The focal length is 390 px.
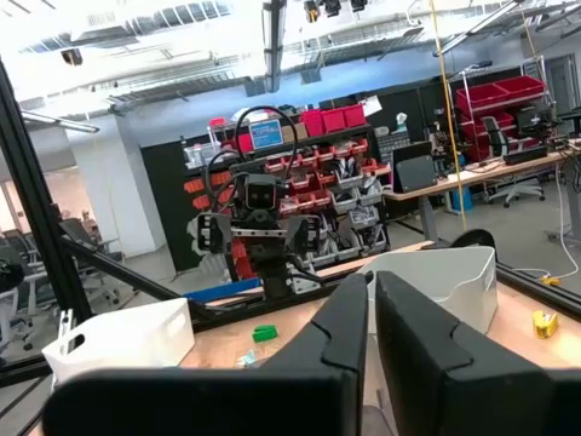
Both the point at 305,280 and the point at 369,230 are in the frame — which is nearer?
the point at 305,280

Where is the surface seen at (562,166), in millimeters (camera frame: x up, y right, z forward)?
(360, 1896, 2542)

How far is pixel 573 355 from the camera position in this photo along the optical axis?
38.6 cm

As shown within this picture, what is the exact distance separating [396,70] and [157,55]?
9.367ft

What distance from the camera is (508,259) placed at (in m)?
2.868

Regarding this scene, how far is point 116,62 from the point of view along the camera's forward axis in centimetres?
416.8

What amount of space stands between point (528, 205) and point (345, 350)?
4.977 meters

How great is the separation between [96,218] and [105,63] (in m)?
2.006

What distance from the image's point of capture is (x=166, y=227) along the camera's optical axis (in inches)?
185.90

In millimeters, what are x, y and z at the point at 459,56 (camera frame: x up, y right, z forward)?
(2139, 2235, 4969)

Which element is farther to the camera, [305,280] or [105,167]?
[105,167]

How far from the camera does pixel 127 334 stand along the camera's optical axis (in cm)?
72.3

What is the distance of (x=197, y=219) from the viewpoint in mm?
591

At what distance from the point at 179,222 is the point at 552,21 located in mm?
5317

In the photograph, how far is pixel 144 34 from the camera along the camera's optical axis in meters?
3.648

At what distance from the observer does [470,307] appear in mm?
462

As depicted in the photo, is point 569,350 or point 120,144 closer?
point 569,350
